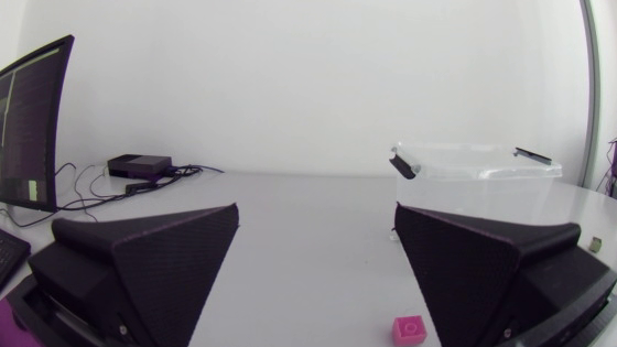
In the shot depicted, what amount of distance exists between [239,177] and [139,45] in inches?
25.60

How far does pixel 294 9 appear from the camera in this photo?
0.656 meters

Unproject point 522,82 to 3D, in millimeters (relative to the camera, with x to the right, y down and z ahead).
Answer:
(858, -336, 672)

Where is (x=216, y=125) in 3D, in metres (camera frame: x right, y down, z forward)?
(-0.306, -0.155, 0.777)

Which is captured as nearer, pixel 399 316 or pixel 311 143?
pixel 399 316

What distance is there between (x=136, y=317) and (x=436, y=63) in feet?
2.898

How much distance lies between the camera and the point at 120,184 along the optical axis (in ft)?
2.088

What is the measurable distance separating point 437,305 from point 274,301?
0.268 m

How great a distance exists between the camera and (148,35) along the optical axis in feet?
2.247

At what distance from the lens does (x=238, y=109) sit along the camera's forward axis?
2.492ft

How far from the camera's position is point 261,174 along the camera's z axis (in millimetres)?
817

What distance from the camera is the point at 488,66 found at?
67.0 cm

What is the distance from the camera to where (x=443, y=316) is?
6.8 centimetres

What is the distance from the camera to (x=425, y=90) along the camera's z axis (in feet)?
2.343

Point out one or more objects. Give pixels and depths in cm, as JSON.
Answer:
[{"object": "container", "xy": [475, 171], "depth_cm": 25.4}]

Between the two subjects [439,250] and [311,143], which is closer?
[439,250]

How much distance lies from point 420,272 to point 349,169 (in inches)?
28.52

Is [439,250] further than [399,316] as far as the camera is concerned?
No
